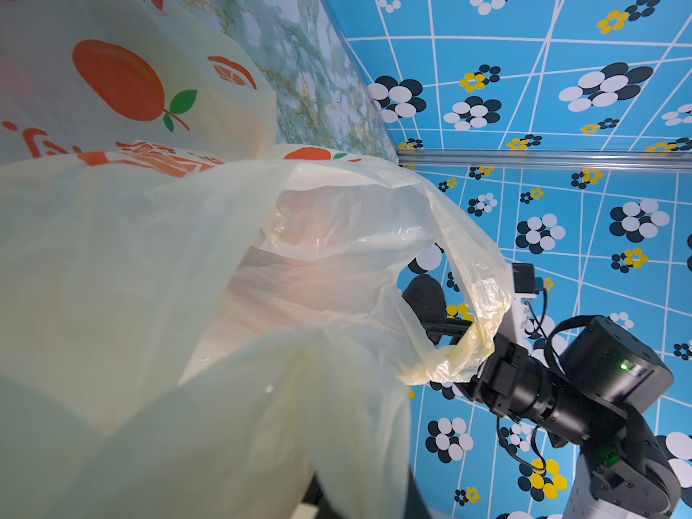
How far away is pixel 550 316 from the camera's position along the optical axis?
69.3 centimetres

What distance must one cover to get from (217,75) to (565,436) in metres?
0.451

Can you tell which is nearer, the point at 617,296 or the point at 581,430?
the point at 581,430

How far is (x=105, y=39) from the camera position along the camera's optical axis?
181mm

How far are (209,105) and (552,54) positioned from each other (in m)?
0.581

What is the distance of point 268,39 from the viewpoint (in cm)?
36.1

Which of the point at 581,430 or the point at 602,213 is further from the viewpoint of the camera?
the point at 602,213

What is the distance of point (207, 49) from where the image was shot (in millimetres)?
225

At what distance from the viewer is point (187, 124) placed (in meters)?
0.219

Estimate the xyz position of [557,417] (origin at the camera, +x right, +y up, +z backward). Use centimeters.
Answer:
(21.1, -14.6, -28.1)

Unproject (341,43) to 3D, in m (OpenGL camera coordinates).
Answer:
(-0.006, 0.368, -0.510)

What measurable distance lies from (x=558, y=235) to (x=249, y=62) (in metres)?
0.791

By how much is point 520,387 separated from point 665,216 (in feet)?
2.322

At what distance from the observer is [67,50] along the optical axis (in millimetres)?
171

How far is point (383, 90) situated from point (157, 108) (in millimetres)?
576

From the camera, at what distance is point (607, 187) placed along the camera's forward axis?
67.6 centimetres

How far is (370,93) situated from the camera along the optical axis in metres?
0.670

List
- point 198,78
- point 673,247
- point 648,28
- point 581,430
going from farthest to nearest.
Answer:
point 673,247 → point 648,28 → point 581,430 → point 198,78

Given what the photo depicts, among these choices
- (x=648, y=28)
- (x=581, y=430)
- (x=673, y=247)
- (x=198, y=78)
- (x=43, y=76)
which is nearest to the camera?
(x=43, y=76)

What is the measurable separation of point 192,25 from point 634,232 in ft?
3.027

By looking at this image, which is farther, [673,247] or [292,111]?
[673,247]

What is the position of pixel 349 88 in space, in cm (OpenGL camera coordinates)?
(0.9, 31.4, -55.0)

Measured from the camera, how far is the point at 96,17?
0.176 meters
